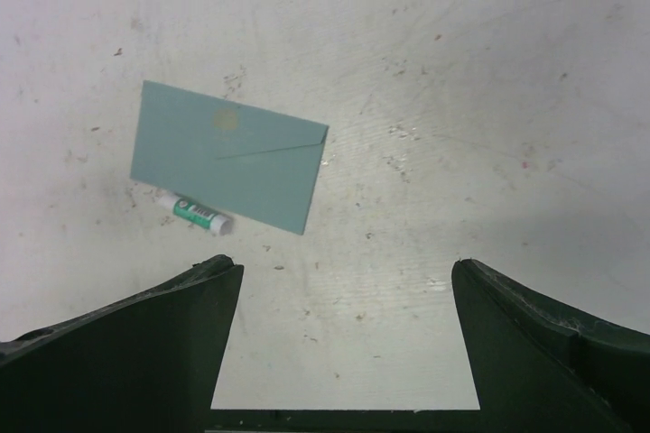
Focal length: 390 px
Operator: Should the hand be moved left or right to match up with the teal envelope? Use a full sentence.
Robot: Compared with the jaws, the teal envelope is off to the left.
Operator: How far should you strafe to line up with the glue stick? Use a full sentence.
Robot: The side-to-side move that centers the gripper on the glue stick is 5.9 in to the left.
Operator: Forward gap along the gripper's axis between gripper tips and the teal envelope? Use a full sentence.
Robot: The axial distance from the jaws to the teal envelope is 9.0 in.
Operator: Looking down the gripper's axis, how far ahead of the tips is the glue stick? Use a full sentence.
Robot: Only counting the approach direction, the glue stick is forward of the fingertip plane by 7.1 in.
